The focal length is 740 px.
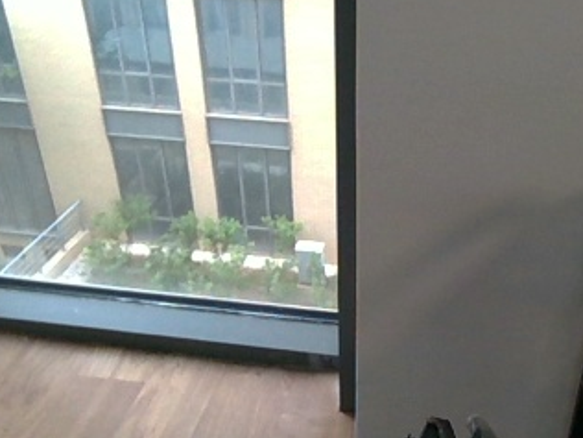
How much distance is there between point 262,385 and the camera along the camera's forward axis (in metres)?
1.069

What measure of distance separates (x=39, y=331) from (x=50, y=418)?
0.682 ft

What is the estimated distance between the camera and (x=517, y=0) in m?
0.458

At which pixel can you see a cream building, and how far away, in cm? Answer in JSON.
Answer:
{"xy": [261, 109], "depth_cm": 104.8}

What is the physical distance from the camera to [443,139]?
516mm

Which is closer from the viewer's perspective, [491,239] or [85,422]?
[491,239]

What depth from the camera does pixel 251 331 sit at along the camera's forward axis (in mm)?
1138

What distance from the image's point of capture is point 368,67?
50.2 cm

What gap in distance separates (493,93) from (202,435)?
2.181ft

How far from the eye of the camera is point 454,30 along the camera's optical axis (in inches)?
18.78

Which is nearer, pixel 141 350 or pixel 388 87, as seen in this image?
pixel 388 87

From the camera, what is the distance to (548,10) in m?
0.457

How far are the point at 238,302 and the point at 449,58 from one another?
782mm

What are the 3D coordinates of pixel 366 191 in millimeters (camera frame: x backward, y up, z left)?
(-550, 20, -56)

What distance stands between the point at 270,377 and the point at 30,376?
353 mm

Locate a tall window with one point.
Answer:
[113, 54]

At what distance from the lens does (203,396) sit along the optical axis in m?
1.055

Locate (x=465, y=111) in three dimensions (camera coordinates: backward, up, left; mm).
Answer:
(-502, 73, -120)
